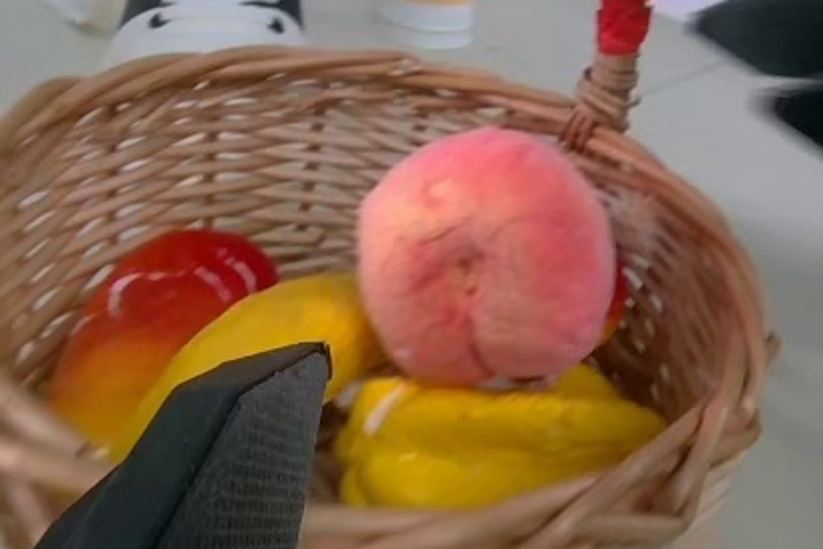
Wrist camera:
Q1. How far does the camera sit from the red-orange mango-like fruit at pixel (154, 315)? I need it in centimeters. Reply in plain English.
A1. The red-orange mango-like fruit at pixel (154, 315) is at a depth of 20.9 cm.

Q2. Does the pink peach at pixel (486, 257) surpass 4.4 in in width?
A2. Nope

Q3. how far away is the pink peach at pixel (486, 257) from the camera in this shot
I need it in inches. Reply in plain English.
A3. The distance between the lens and the pink peach at pixel (486, 257) is 7.1 in.

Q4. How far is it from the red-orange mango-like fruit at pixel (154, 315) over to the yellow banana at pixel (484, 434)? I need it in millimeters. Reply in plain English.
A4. The segment joining the red-orange mango-like fruit at pixel (154, 315) and the yellow banana at pixel (484, 434) has a length of 96 mm.

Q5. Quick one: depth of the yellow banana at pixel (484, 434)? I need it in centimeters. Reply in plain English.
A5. Seen from the camera, the yellow banana at pixel (484, 434) lies at a depth of 18.9 cm.

